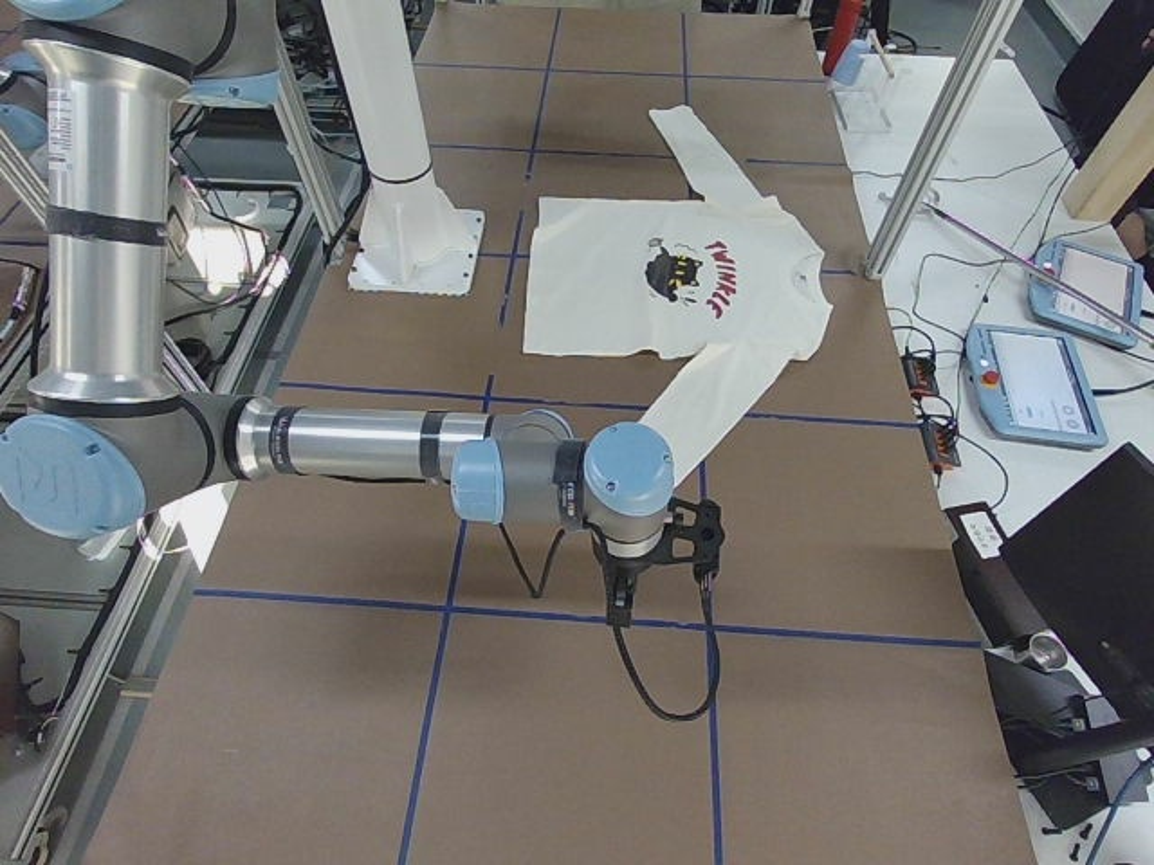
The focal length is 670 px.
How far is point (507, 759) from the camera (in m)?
0.902
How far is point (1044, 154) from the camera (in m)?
1.869
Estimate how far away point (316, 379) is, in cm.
126.9
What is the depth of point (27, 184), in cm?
137.1
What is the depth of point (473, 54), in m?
1.989
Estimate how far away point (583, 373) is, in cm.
128.6
